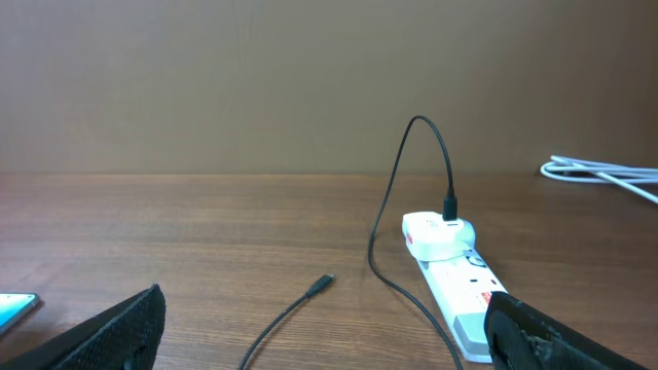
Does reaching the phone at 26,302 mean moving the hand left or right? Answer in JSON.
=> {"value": "left"}
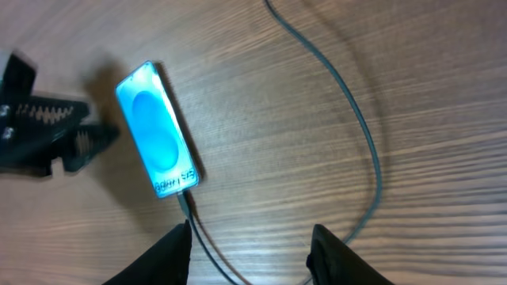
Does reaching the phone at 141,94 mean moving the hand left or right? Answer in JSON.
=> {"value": "left"}
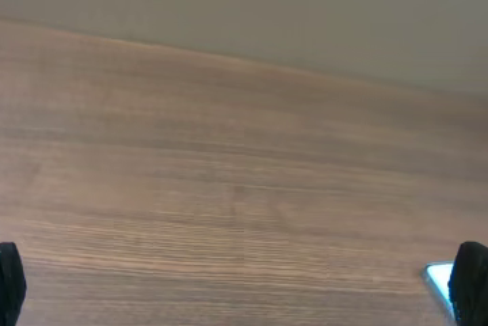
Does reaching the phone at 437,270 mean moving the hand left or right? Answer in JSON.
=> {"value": "right"}
